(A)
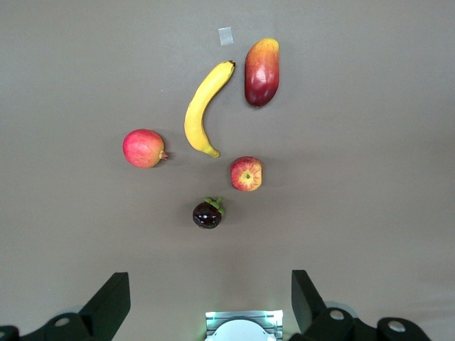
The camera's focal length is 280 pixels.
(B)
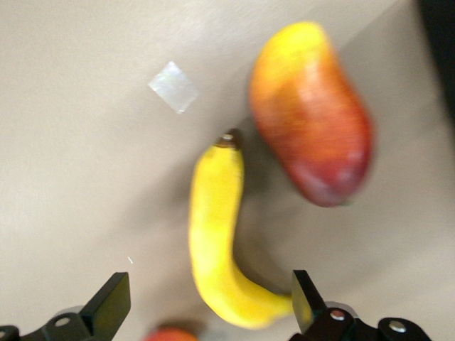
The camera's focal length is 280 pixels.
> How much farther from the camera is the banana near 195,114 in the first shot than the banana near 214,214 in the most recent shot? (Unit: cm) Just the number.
33.1
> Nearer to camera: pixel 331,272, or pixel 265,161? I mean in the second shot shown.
pixel 265,161
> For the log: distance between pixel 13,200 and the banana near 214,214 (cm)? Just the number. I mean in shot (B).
17.6
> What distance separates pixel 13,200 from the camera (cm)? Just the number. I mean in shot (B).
23.0
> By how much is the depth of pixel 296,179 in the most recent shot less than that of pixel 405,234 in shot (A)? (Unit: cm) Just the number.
45.2
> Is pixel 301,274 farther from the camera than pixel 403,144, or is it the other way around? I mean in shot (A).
pixel 403,144
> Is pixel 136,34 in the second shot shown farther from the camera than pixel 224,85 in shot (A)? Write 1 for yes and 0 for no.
0
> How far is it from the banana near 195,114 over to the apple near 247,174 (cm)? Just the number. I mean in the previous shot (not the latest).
15.1
